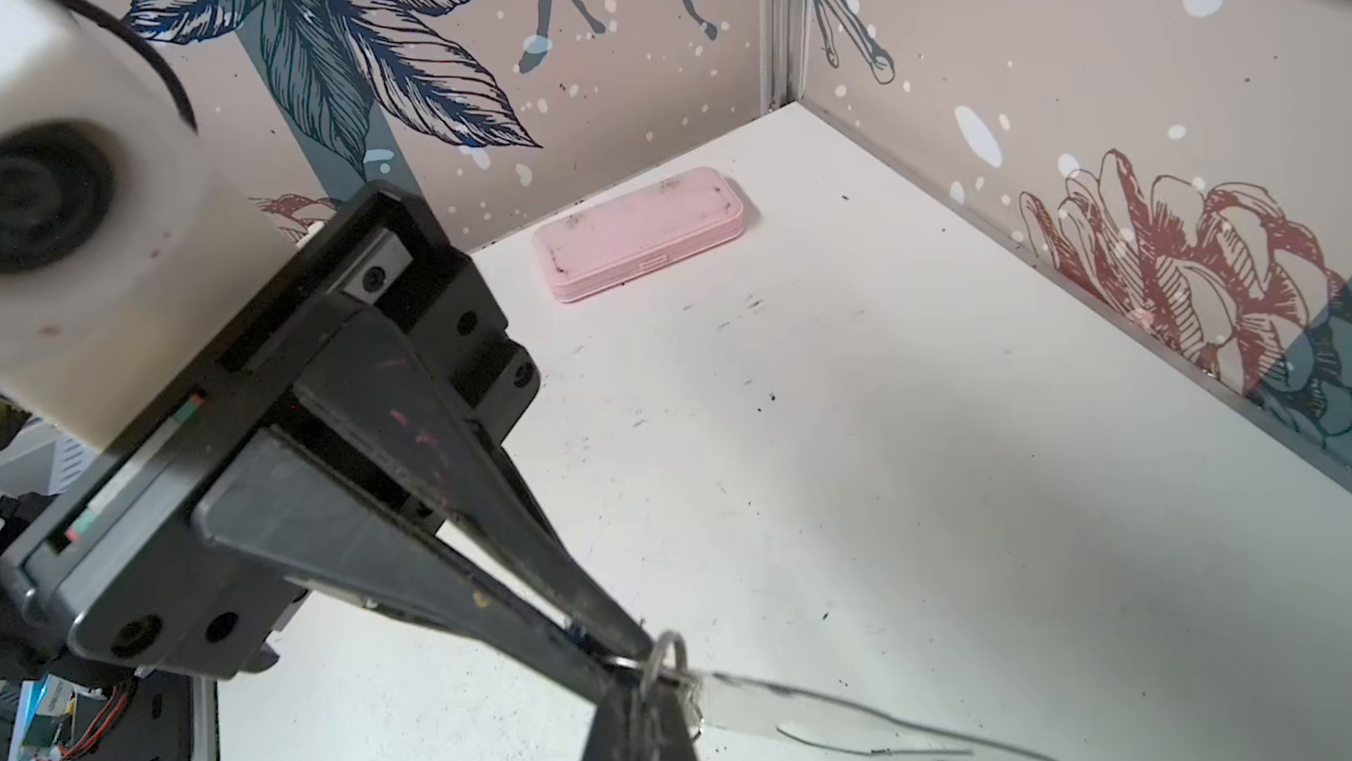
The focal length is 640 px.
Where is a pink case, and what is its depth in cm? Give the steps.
Pixel: (670, 219)
Opposite edges: (541, 269), (736, 196)
Apparent size = sqrt((736 - 541)^2 + (269 - 196)^2) = 208 px
True size ≈ 20.3 cm
Depth = focal length * true size / apparent size = 640 * 20.3 / 208 = 62.5 cm
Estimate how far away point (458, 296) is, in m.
0.158
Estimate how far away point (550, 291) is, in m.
0.633
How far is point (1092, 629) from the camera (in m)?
0.382
